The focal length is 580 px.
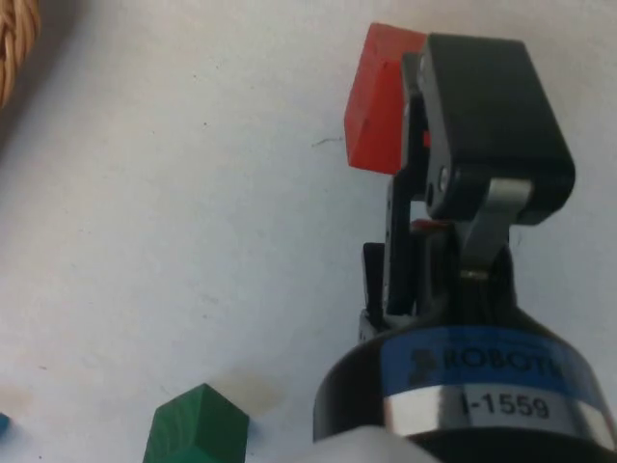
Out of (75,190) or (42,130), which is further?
(75,190)

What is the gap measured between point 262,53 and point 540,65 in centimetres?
13.2

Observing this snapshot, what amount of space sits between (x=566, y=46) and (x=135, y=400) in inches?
14.03

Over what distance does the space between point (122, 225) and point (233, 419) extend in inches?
6.84

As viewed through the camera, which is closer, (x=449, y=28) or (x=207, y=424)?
(x=449, y=28)

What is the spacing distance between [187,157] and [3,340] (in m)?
0.19

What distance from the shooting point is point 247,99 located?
0.29m

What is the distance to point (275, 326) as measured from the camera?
0.39 metres

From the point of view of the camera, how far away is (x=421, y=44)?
0.25 m

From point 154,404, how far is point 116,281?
4.72 inches

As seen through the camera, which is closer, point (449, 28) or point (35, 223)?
point (449, 28)

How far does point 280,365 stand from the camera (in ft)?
1.34

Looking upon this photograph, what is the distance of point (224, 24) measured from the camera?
268 mm

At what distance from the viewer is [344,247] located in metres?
0.35

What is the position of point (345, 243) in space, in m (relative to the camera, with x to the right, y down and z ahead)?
(0.021, 0.001, 0.344)

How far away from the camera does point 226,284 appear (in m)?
0.36

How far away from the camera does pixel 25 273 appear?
35.5 centimetres

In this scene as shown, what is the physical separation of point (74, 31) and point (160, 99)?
47 millimetres

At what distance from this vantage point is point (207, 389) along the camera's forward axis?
16.45 inches

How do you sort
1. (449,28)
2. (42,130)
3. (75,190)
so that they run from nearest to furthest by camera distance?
(449,28)
(42,130)
(75,190)

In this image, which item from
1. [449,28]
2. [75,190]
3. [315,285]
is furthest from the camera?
[315,285]

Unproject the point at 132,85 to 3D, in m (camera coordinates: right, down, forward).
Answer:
(-0.086, -0.076, 0.285)

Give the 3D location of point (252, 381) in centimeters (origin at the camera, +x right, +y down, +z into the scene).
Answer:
(-4.2, 9.9, 41.8)
